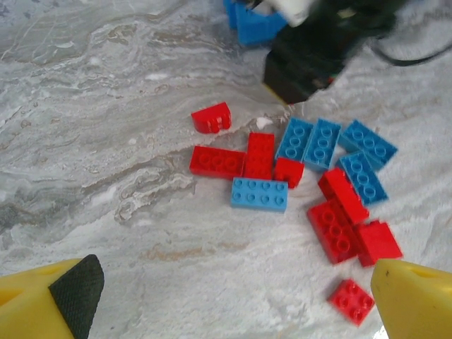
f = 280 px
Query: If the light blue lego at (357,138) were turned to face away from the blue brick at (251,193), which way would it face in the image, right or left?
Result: right
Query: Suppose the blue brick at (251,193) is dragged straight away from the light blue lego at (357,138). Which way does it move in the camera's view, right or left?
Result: left
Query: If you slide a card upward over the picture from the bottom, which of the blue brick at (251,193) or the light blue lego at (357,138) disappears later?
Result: the light blue lego
